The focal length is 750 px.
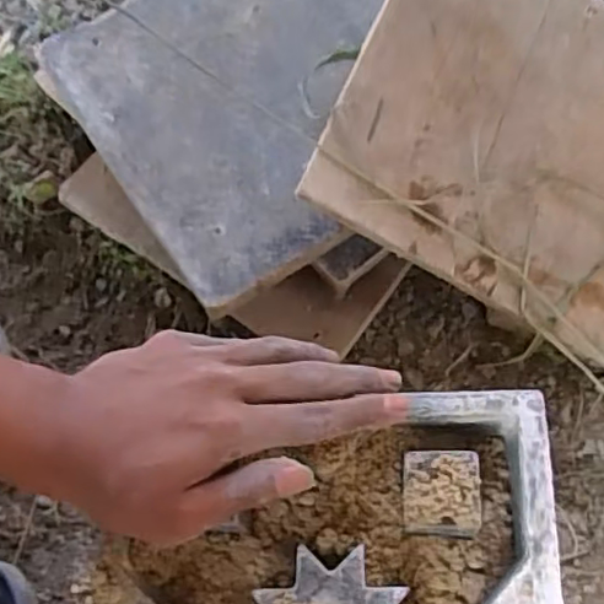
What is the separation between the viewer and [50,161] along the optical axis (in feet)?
1.965

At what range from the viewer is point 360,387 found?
38.4 cm

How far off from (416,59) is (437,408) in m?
0.236

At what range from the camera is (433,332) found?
0.534 meters

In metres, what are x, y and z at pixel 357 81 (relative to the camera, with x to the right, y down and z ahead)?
(0.036, -0.136, 0.468)

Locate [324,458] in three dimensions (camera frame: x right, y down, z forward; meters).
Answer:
(0.012, 0.080, 0.375)

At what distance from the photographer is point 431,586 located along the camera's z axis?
38.2 cm

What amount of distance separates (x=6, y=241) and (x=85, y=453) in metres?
0.309

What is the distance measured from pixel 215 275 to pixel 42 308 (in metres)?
0.174

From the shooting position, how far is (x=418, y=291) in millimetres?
547

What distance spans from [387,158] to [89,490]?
261mm

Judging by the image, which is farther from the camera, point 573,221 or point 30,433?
point 573,221

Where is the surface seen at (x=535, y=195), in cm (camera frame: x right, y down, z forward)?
(15.8, -7.1, 49.6)

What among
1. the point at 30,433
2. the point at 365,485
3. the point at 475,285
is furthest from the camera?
the point at 475,285

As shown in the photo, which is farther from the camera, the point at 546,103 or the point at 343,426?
the point at 546,103

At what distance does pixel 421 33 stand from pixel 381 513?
30.6cm

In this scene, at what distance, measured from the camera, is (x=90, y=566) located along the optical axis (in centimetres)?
51.1

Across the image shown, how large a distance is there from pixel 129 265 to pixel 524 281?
28.9cm

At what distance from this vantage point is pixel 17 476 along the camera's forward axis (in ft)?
1.145

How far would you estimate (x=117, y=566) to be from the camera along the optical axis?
37.1 cm

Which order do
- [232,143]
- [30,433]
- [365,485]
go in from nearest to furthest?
[30,433]
[365,485]
[232,143]

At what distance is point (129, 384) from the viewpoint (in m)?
0.370

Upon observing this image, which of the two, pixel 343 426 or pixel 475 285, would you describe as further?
pixel 475 285
